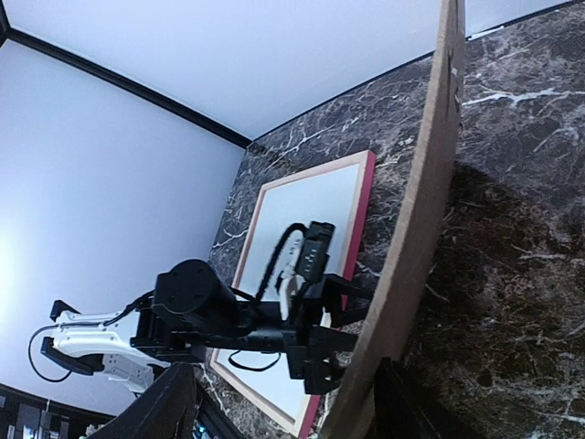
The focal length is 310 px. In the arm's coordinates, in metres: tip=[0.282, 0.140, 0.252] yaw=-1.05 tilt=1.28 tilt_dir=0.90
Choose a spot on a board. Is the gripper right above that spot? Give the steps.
Board: pixel (330, 192)
Going straight down, the gripper lands at: (496, 377)
Error right in the image ≈ -0.176 m
Error up in the image ≈ 0.338 m
Image right, in the arm's axes = (cos(yaw), sin(yaw)) = (cos(-1.05), sin(-1.05)) = (0.498, -0.867)
Image up, in the arm's axes = (-sin(yaw), cos(yaw)) = (0.867, 0.498)
Move = error right × image right + error up × image up = -0.176 × (0.498, -0.867) + 0.338 × (0.867, 0.498) = (0.205, 0.321) m
Goal = tip + move = (0.282, 0.140) + (0.205, 0.321) = (0.487, 0.461) m
Length of the move = √(0.205² + 0.321²) = 0.381 m
Lined up (within 0.02 m)? 0.381 ≥ 0.02, so no
